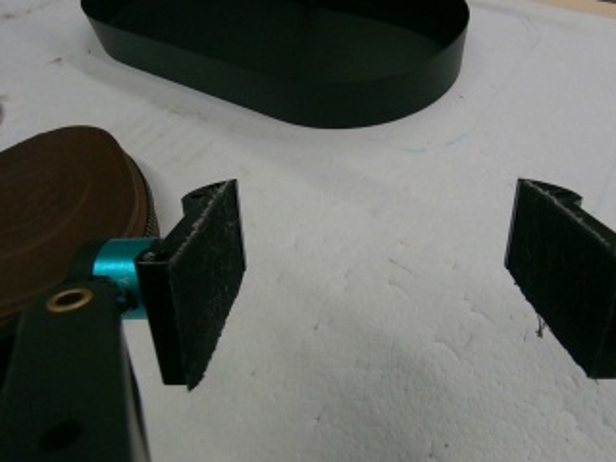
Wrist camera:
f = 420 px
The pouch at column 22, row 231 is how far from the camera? Maybe 0.176 m.
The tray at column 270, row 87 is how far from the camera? Maybe 0.231 m.
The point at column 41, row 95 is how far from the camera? Maybe 0.299 m.
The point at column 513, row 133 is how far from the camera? Maybe 0.216 m.
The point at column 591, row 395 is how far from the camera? Maybe 0.131 m.
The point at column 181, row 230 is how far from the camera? Maybe 0.087 m.
